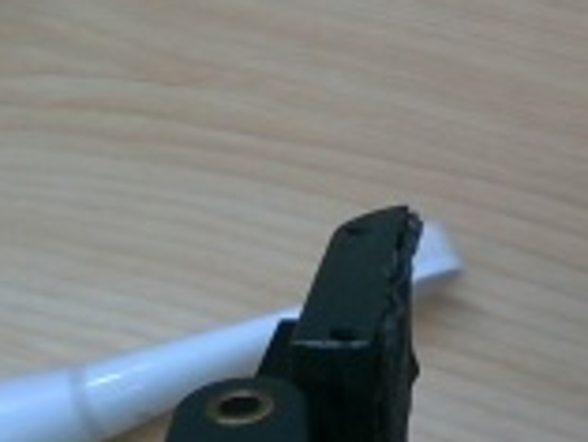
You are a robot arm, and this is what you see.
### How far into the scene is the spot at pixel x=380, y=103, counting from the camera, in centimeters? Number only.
23

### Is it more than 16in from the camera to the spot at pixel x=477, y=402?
no

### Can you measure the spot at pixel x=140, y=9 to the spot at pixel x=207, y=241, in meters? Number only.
0.10

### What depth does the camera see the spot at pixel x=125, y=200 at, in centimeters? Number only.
23

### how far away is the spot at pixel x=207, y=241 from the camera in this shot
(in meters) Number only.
0.21

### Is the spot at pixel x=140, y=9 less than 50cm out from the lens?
yes

